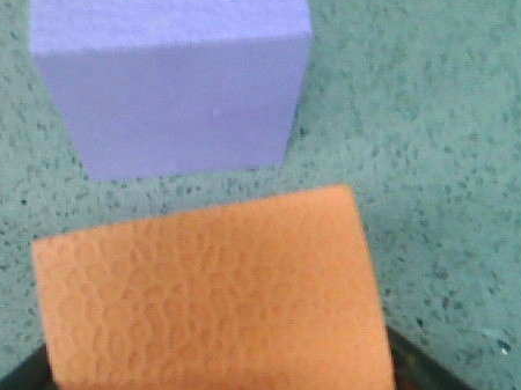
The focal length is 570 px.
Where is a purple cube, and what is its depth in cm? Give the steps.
Position in the image: (171, 79)
Endpoints: (44, 81), (301, 81)
Apparent size = 301 − 44 = 257 px
Actual size ≈ 5.7 cm
Distance = focal length × actual size ÷ apparent size = 570 × 5.7 ÷ 257 = 12.6 cm
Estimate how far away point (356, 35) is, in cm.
19.3
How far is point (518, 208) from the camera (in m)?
0.17
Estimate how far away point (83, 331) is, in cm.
9.4
